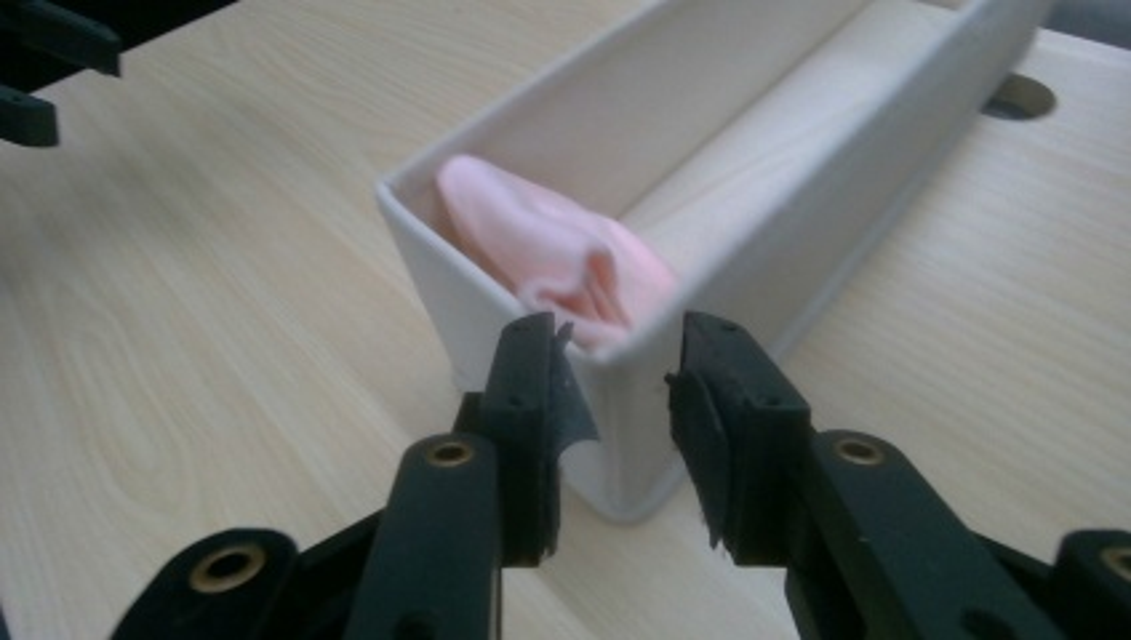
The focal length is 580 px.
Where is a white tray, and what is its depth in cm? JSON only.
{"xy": [748, 126], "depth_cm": 32.6}
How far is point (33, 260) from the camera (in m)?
0.333
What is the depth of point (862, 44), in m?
0.362
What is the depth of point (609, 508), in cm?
20.0
